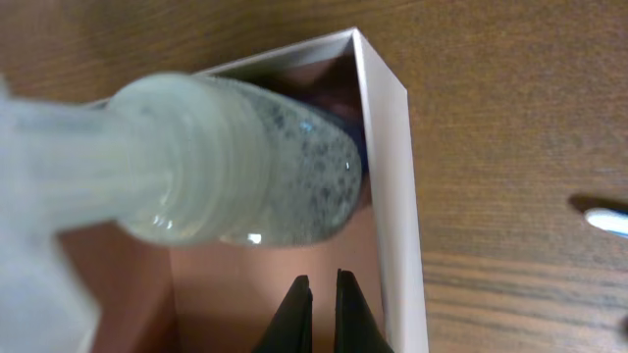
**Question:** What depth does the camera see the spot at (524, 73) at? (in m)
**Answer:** 0.149 m

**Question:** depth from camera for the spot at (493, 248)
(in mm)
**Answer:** 159 mm

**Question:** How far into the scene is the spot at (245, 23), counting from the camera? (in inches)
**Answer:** 8.2 in

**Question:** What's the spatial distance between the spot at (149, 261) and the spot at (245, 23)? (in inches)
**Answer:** 7.2 in

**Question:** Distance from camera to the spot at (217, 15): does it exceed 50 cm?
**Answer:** No

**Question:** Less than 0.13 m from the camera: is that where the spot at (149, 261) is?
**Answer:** No

